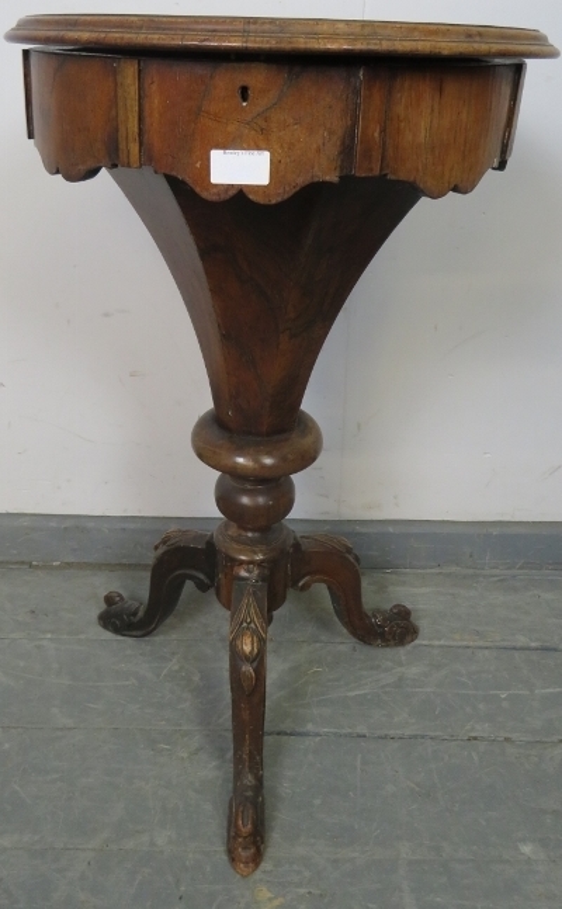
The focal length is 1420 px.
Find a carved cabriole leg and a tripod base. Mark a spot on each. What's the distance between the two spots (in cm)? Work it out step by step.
Carved cabriole leg: pixel (249, 717), depth: about 121.8 cm
Tripod base: pixel (250, 634), depth: about 122.7 cm
Offset in the image plane: about 7.0 cm
Depth offset = 122.7 - 121.8 = 0.9 cm
Total distance = sqrt(offset in the image plane^2 + depth offset^2) = sqrt(7.0^2 + 0.9^2) = 7.1 cm
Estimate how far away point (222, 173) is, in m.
0.96
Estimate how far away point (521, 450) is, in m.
1.55
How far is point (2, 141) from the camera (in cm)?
139.0
